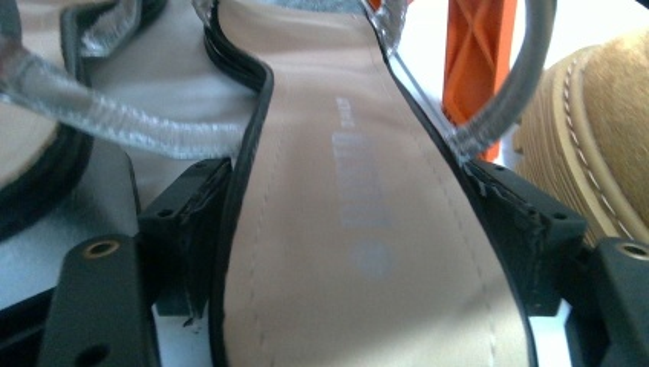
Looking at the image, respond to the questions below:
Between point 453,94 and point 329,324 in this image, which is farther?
point 453,94

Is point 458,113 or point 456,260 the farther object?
point 458,113

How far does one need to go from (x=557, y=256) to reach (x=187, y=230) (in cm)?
7.5

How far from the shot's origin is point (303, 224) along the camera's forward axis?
0.069 metres

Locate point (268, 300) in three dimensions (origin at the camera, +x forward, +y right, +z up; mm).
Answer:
(58, -10, -20)

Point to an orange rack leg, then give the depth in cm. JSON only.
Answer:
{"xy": [473, 69], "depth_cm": 13.8}

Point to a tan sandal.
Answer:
(360, 190)

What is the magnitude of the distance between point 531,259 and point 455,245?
0.017 meters

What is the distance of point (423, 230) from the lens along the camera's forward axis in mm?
70

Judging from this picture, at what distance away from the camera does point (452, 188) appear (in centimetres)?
7.8

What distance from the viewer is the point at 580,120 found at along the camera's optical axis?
128 millimetres

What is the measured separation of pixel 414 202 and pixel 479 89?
0.087m

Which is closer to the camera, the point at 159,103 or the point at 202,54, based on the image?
the point at 159,103

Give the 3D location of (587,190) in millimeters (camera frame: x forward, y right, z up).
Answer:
(117, 93, -2)

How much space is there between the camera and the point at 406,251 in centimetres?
6.6

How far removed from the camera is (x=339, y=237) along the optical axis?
0.221 ft

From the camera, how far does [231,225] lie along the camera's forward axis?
68 millimetres

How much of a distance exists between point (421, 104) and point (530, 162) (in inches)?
2.12

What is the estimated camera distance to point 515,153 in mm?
154
